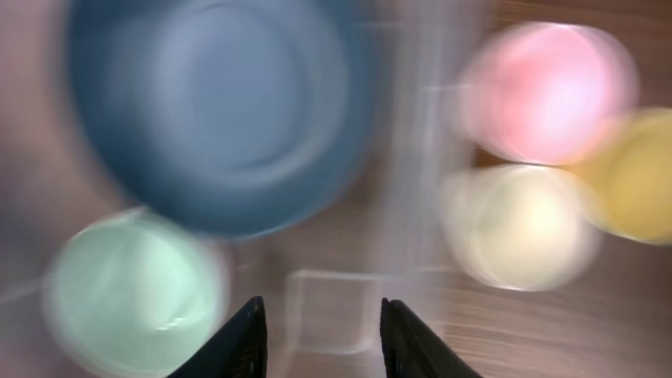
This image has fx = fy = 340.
1. What depth would a depth sensor at the camera report for the spot at pixel (462, 92)? Round it.
27 cm
2. closer to camera: the spot at pixel (416, 311) or the yellow cup at (635, 180)?
the yellow cup at (635, 180)
3. Tell me how far into the scene the pink cup at (546, 89) sits, measured from the camera. Round it.
21 cm
